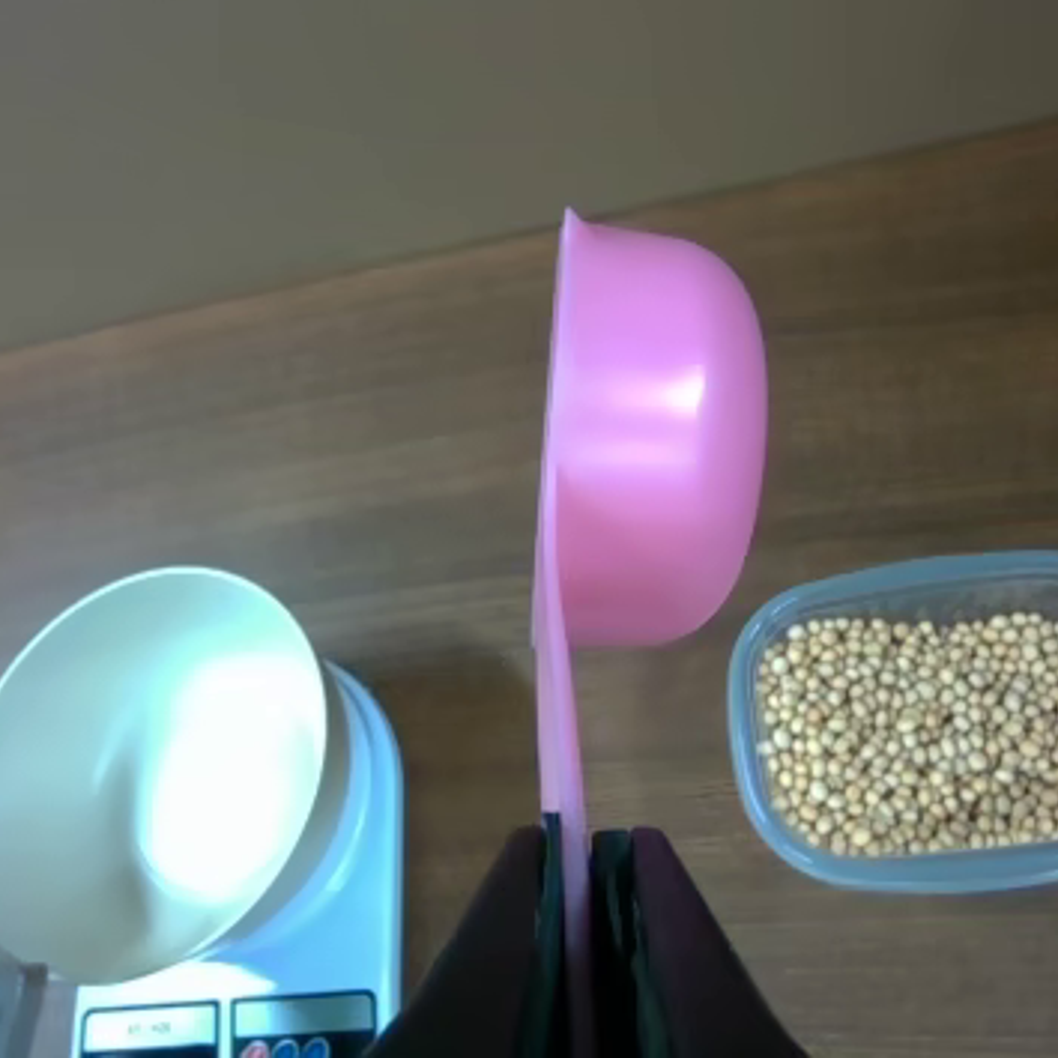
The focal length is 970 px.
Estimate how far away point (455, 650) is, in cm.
49.2
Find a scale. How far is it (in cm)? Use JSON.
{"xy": [291, 996], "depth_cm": 41.4}
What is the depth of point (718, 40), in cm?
50.0
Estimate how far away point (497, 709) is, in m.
0.47
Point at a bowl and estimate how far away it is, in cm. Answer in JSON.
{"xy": [1029, 581], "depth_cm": 37.6}
